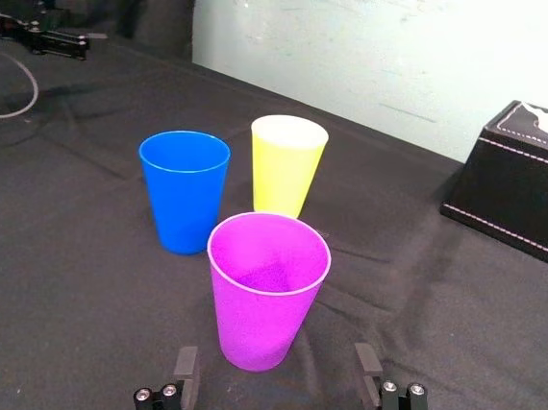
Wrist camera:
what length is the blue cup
9.4 centimetres

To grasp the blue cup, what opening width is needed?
5.4 centimetres

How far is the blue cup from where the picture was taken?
25.4 centimetres

